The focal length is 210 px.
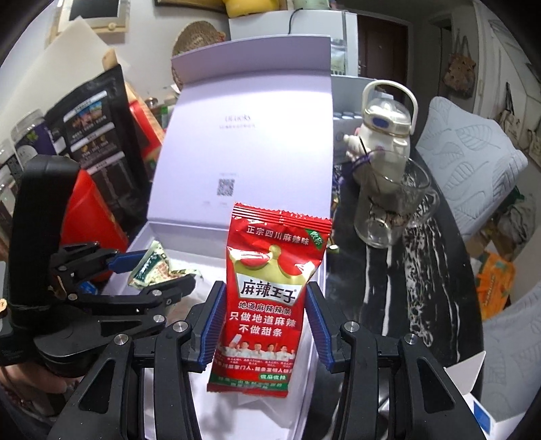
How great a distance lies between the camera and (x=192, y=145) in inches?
9.24

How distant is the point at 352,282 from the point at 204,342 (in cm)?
20.1

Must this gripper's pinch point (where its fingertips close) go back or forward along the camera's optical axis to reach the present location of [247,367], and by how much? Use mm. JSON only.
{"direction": "back", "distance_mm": 28}

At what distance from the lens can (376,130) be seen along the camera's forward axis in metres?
0.253

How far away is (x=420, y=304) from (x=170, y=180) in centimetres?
34.6

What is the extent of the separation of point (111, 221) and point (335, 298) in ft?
1.027

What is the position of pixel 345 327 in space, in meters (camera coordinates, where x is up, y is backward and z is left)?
(-0.040, -0.075, -0.033)

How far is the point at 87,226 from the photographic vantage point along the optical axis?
7.63 inches

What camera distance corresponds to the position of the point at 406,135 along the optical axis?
242 millimetres

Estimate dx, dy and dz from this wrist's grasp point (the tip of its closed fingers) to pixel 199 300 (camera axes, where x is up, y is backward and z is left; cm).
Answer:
(-4.2, -8.7, 7.6)

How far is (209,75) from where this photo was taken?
0.238 meters

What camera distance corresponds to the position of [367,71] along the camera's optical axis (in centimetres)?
231.8

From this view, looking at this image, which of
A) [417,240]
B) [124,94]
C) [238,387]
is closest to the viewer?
[238,387]

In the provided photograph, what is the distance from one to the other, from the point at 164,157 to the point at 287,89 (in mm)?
182

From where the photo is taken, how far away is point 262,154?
21.5 cm

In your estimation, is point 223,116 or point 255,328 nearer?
point 255,328

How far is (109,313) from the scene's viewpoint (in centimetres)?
9.5

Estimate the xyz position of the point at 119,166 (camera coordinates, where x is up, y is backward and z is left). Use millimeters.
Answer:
(97, -245, 219)

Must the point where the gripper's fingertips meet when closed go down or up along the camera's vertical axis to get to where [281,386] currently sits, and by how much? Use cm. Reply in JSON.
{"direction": "down", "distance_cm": 5.8}

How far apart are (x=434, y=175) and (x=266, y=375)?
58.7 centimetres

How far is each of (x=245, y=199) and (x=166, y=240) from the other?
0.131 m

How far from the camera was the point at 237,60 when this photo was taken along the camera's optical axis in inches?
8.35

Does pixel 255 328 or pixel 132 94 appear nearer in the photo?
pixel 255 328

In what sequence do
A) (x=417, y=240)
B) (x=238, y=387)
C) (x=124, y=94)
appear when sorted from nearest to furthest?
(x=238, y=387), (x=124, y=94), (x=417, y=240)

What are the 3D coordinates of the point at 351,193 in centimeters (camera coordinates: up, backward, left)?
(6.6, -34.0, -15.0)

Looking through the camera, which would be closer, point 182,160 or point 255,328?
point 255,328

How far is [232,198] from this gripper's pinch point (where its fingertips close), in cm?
11.9
